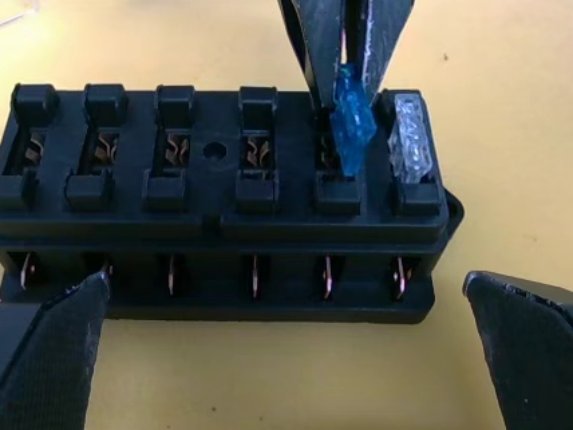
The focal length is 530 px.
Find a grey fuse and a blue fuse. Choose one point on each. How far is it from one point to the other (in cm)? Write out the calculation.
Grey fuse: pixel (413, 141), depth ≈ 10.0 cm
Blue fuse: pixel (354, 135), depth ≈ 9.3 cm
Gap in the image plane ≈ 1.3 cm
Depth gap = 10.0 - 9.3 = 0.7 cm
Distance = √(gap in the image plane² + depth gap²) = √(1.3² + 0.7²) = 1.5 cm
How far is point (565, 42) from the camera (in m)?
0.17
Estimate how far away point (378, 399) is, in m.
0.11
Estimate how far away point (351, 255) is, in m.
0.10
